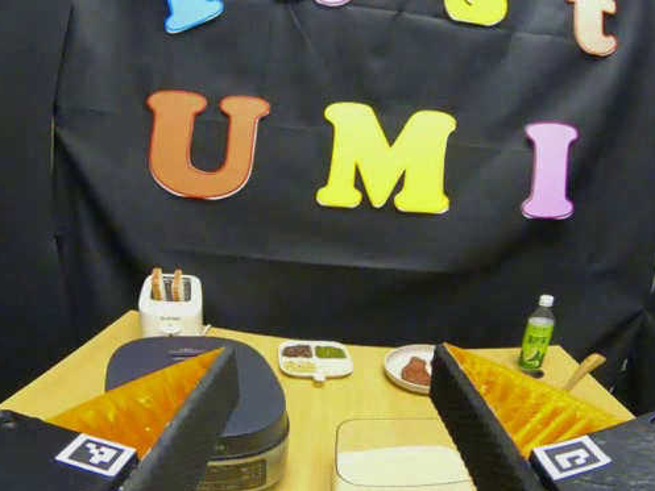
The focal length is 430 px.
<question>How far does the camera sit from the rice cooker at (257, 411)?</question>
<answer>approximately 41.6 cm</answer>
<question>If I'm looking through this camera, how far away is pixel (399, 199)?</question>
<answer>approximately 102.4 cm</answer>
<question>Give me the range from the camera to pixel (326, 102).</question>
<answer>approximately 96.0 cm</answer>
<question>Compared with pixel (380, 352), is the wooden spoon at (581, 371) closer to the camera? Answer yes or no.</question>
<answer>yes</answer>
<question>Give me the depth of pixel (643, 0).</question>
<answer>approximately 74.0 cm</answer>
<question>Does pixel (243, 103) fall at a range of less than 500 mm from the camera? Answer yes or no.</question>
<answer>no</answer>
